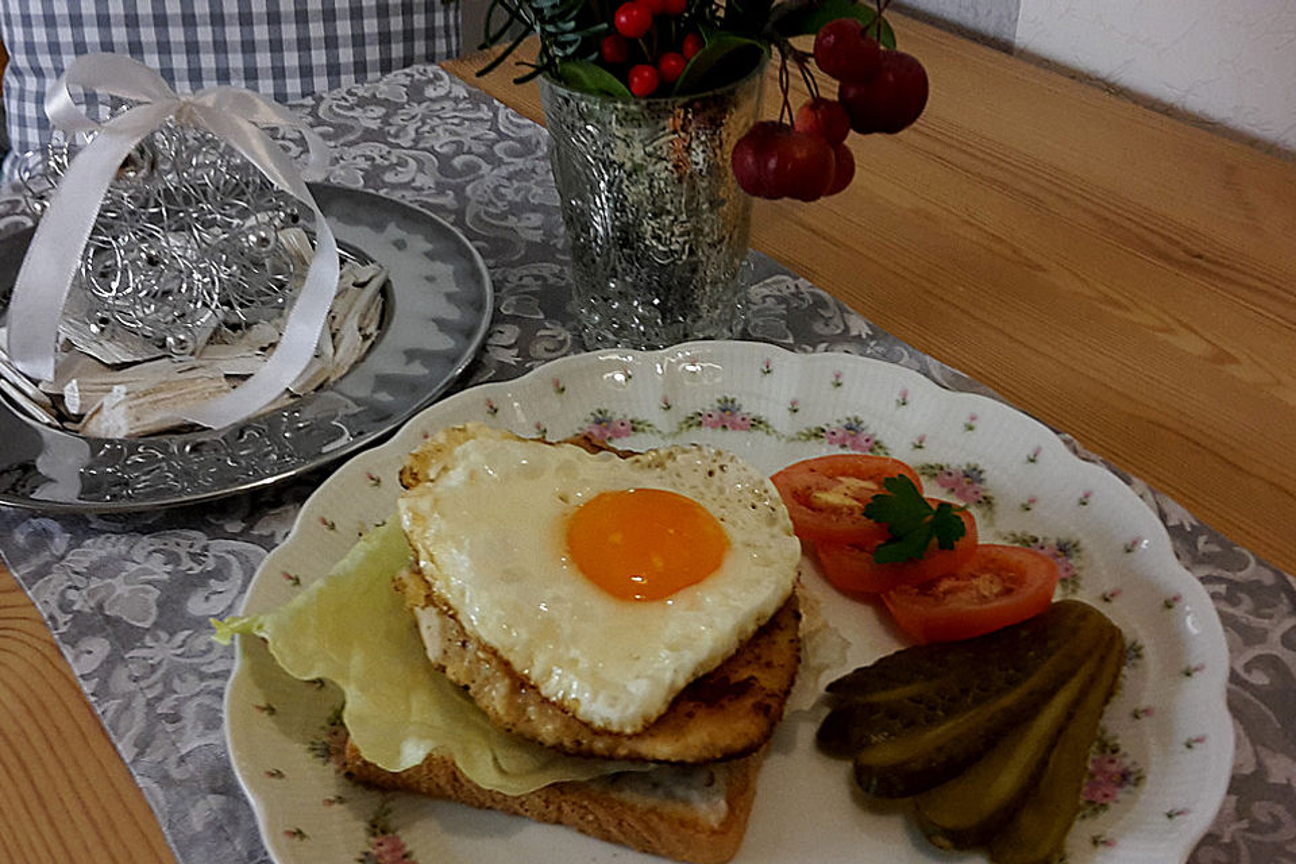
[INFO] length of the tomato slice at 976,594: 1.9 in
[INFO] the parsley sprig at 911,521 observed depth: 19.5 in
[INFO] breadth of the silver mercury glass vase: 3.3 in
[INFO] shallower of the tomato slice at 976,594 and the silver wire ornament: the tomato slice
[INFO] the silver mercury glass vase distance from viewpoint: 22.5 in
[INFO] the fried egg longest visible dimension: 4.2 in
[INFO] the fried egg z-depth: 18.6 in
